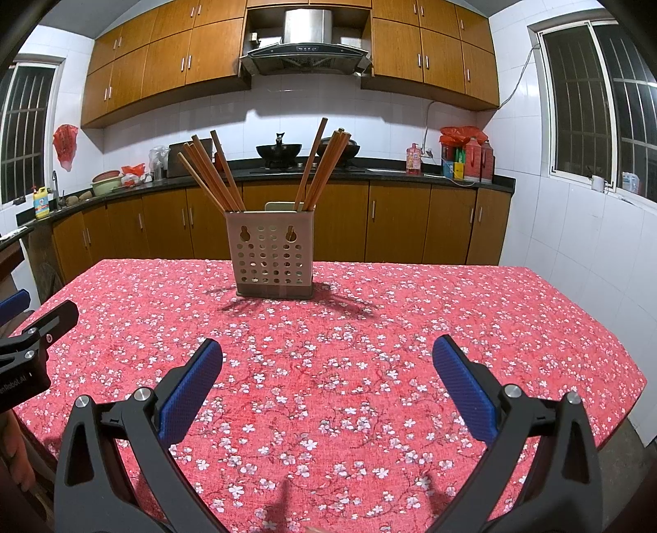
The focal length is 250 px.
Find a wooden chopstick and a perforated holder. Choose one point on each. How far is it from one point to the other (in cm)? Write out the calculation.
Wooden chopstick: at (236, 197), depth ~ 33.3 cm
Perforated holder: at (270, 243), depth ~ 36.7 cm
Difference in the image plane ~ 7.8 cm
Depth difference = 36.7 - 33.3 = 3.4 cm
Total distance = sqrt(difference in the image plane**2 + depth difference**2) = sqrt(7.8**2 + 3.4**2) = 8.5 cm
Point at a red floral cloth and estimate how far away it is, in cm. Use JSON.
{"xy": [329, 422], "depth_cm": 20.2}
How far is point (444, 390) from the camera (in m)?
0.231
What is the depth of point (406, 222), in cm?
156.8
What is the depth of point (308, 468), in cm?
15.7
